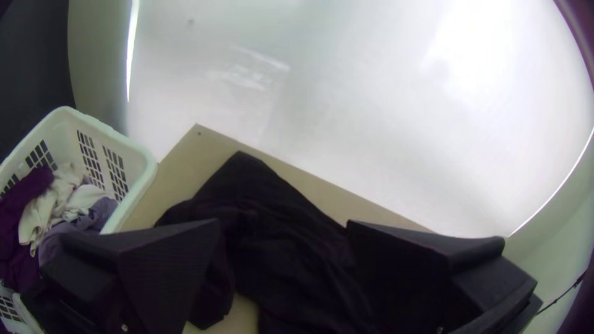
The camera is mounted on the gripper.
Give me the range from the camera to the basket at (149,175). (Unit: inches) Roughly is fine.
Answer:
about 12 in
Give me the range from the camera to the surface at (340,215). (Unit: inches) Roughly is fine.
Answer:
about 17 in
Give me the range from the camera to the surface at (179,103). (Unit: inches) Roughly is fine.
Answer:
about 22 in
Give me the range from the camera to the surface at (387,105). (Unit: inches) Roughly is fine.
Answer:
about 17 in
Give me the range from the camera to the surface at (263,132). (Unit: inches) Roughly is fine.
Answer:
about 22 in
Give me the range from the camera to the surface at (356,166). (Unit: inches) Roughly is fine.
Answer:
about 23 in
